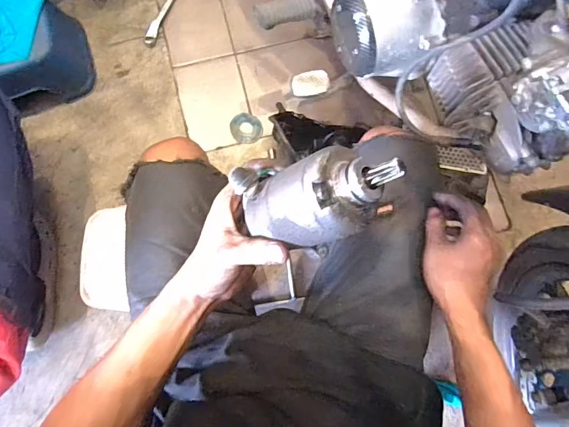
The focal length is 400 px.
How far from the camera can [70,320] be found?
0.84 meters

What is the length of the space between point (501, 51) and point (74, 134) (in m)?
0.82

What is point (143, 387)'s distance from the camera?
0.40 metres

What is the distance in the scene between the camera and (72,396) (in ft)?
1.26

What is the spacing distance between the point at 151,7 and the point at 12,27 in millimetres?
304

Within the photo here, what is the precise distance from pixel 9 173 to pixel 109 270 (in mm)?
235

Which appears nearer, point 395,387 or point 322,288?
point 395,387

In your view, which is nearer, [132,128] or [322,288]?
[322,288]

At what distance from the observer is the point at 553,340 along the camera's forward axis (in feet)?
1.67

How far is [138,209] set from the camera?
0.58m

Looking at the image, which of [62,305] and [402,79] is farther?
[62,305]

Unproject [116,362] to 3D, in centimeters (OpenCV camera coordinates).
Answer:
(-15.5, 13.3, 38.6)

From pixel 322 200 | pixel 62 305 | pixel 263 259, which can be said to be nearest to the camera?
pixel 322 200

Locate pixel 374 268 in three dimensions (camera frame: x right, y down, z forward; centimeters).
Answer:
(10.9, 6.2, 51.1)

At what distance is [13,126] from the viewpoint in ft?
1.96

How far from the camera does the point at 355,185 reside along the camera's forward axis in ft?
0.85

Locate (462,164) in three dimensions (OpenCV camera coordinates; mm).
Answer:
(376, -109, 860)

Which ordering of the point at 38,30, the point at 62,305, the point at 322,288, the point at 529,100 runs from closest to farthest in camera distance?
the point at 529,100
the point at 322,288
the point at 38,30
the point at 62,305

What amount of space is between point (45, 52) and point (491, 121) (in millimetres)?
787

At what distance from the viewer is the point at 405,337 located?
0.51 m

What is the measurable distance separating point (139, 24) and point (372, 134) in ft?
2.17

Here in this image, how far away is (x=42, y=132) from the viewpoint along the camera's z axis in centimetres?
83.0

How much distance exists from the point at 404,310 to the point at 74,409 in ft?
1.17
